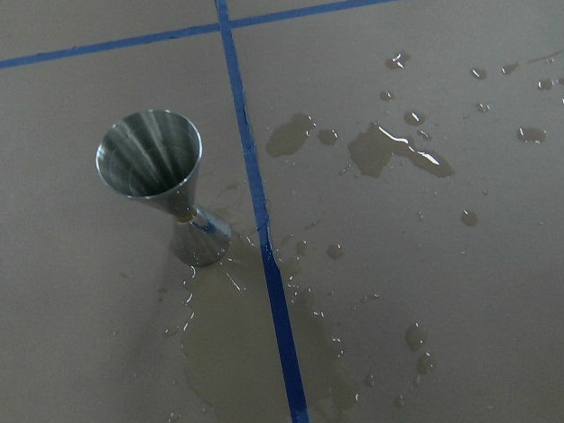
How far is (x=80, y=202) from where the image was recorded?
1.020 feet

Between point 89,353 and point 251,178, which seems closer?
point 89,353

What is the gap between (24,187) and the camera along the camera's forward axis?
0.318 m

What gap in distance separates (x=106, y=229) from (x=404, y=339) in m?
0.218

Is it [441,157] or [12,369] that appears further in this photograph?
[441,157]

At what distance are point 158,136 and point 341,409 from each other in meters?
0.189

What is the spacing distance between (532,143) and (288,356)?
241 mm

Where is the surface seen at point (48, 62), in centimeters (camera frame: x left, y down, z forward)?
(20.5, -13.0, 36.6)

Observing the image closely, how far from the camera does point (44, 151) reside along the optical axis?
0.330 meters

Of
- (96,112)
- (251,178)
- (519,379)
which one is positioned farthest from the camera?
(96,112)

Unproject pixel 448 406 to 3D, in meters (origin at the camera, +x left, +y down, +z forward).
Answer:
(-0.099, 0.117, 0.250)

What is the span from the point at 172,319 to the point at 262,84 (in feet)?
0.654

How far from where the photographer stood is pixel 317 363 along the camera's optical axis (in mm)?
262

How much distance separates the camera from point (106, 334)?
273mm

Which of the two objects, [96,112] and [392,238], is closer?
[392,238]

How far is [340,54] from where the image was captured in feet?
1.176

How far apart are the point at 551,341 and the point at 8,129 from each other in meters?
0.426

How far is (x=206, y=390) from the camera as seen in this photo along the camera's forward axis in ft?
0.846

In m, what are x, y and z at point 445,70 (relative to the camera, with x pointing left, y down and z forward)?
(-0.135, -0.117, 0.349)

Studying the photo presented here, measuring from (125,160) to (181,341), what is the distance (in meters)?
0.128

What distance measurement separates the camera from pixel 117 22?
1.254 ft

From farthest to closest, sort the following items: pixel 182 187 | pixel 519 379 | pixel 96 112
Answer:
pixel 96 112, pixel 519 379, pixel 182 187

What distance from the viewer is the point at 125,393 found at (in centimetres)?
25.9
